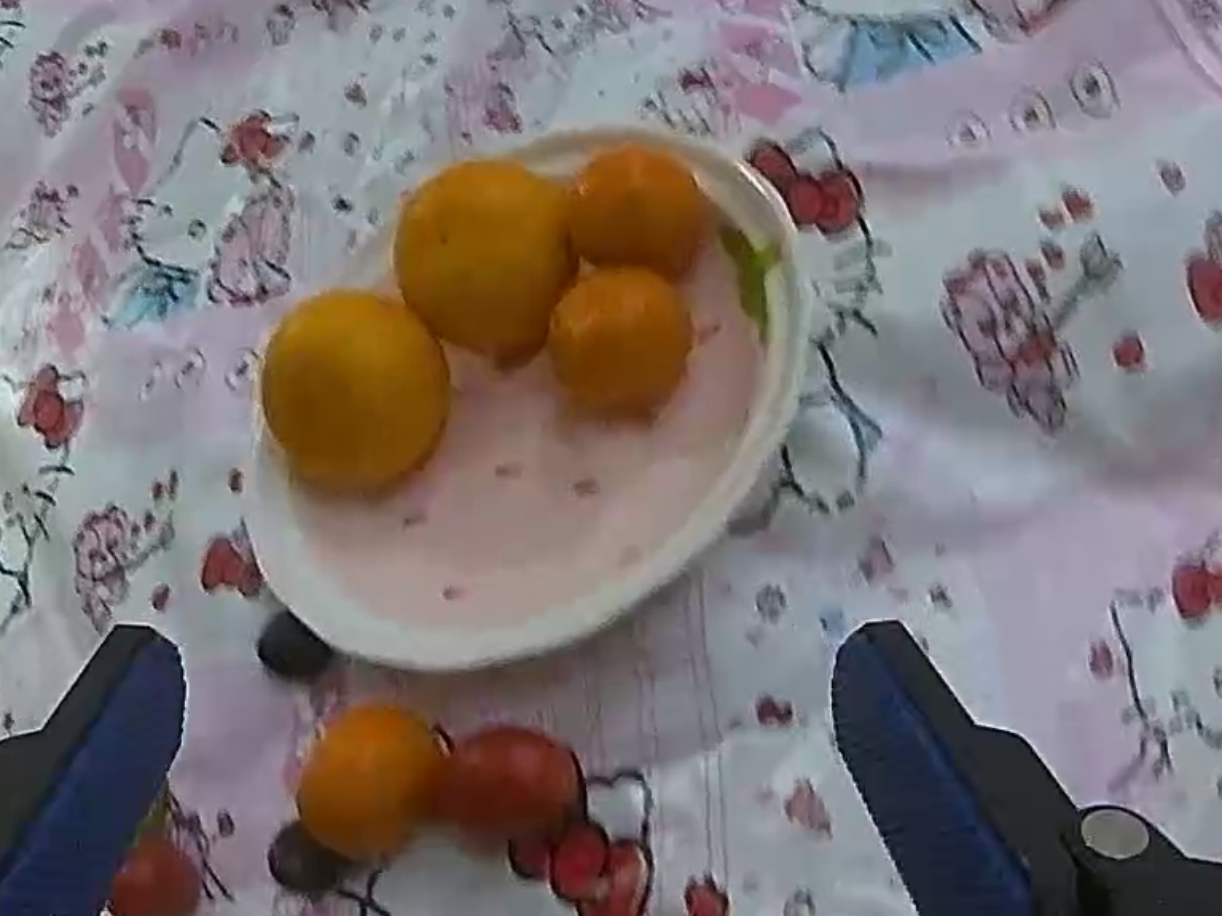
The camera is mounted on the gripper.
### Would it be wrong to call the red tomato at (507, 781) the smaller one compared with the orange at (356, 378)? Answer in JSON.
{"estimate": "no"}

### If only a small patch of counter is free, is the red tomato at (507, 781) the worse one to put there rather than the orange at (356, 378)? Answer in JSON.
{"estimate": "no"}

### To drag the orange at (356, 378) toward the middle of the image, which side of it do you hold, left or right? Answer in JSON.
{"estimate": "right"}

